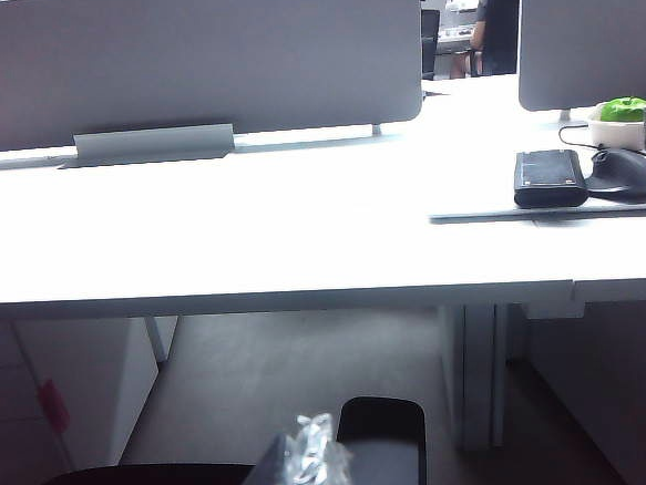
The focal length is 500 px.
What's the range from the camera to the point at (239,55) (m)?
1.082 m.
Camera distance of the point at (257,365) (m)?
1.633 m.
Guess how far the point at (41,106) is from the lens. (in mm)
1178 mm.
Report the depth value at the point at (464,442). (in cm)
127.1 cm.
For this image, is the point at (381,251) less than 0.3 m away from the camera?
No.
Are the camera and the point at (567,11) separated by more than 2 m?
No.
